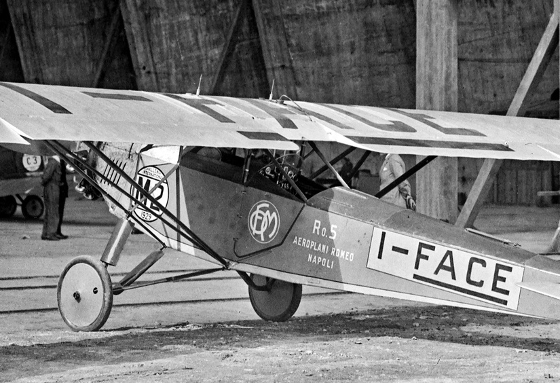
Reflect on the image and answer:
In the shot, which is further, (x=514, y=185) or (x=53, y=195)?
(x=514, y=185)

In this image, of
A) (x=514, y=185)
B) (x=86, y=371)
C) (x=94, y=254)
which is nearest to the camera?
(x=86, y=371)

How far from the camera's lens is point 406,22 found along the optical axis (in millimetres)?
30270

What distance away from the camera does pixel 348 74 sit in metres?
31.2

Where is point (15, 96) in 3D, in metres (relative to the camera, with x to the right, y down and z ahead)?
(-2.23, -0.80, 10.22)

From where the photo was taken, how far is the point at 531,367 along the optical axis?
9.30 meters

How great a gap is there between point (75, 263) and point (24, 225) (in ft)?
50.9

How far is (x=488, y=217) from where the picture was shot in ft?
94.1

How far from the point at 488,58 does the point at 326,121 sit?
18.5 m

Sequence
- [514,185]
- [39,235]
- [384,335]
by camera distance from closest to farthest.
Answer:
[384,335] → [39,235] → [514,185]

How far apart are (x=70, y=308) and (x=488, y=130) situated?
4.69 metres

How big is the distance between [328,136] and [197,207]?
189 centimetres

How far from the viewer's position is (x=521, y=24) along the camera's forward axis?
1123 inches

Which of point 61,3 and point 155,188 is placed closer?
point 155,188

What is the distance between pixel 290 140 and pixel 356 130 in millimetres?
654

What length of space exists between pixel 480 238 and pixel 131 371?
124 inches

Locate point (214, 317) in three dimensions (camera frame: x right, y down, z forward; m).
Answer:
(-0.71, 1.38, 12.99)

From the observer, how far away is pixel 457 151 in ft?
37.1

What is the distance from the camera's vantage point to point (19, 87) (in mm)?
10751

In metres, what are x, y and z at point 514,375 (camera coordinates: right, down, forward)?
(1.77, 1.40, 8.85)

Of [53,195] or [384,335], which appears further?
[53,195]

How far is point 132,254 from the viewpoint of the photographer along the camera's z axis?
19.5 m

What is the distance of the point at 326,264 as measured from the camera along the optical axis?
11.1 m
